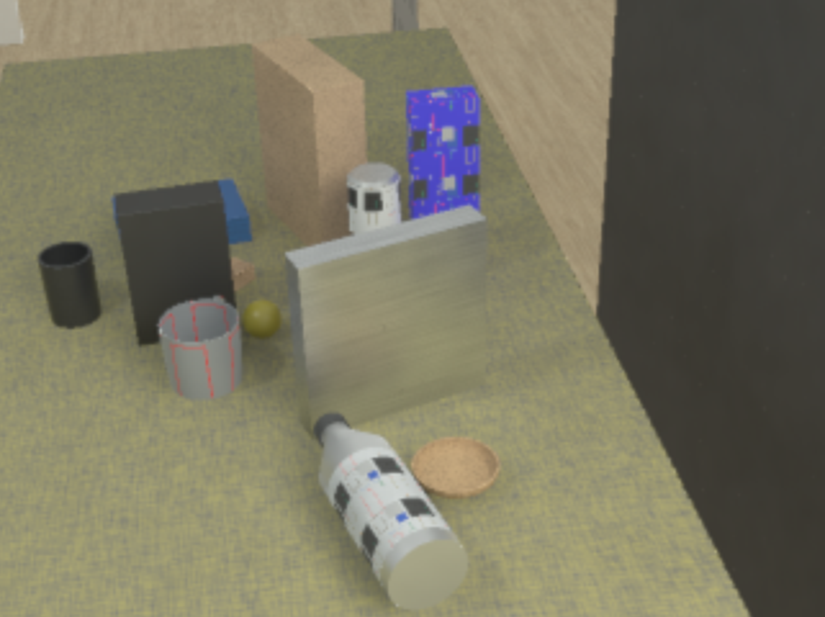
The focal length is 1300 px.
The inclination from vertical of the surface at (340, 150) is 0 deg.
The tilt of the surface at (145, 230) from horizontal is 90 deg.
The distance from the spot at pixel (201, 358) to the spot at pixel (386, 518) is 0.299 m.
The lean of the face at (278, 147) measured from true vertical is 0 deg.
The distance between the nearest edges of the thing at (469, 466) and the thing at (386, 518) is 0.018 m.
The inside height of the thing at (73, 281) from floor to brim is 0.067 m.
